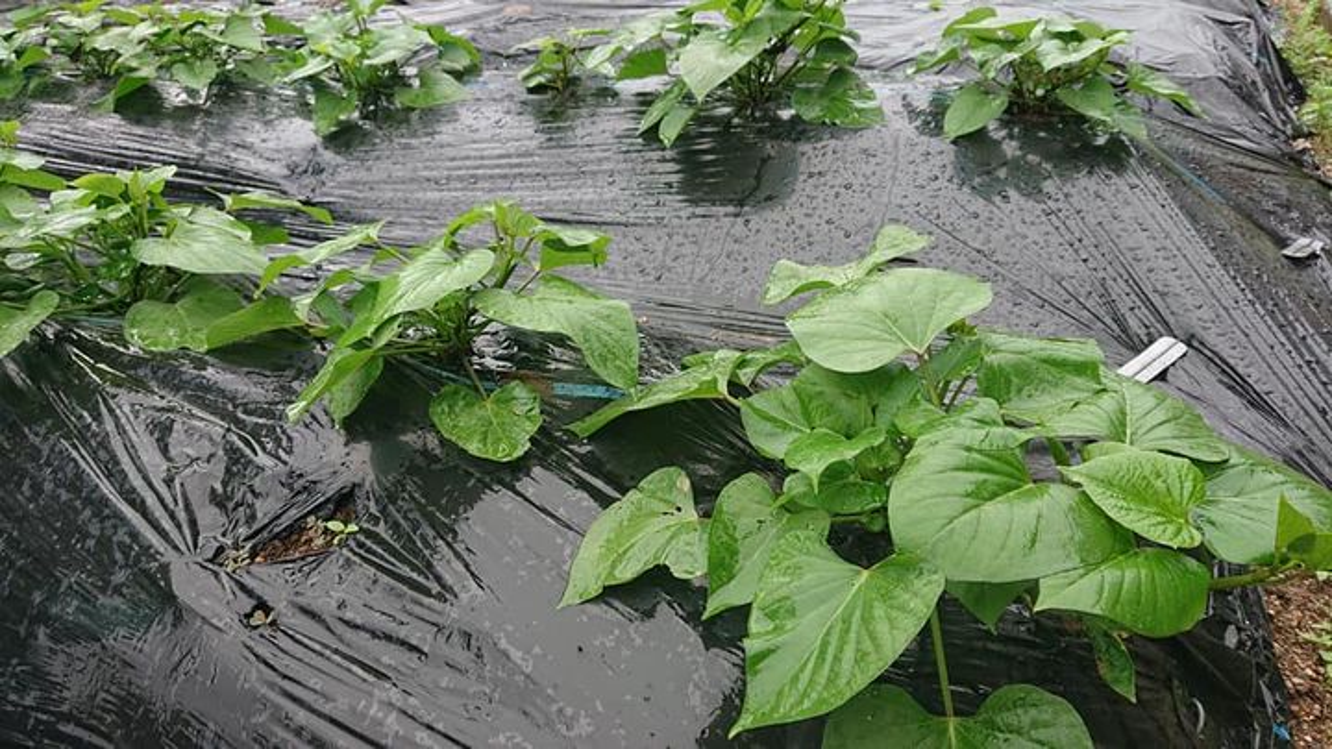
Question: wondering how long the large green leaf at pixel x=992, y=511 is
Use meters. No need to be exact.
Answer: Looks like 0.14 m.

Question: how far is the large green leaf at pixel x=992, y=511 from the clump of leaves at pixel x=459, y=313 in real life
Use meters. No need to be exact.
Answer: Roughly 0.53 m in a straight line.

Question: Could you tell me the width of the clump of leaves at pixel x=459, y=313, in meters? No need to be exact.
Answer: Best guess: 0.27 m.

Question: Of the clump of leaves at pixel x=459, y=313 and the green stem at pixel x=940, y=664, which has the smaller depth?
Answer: The green stem, I think.

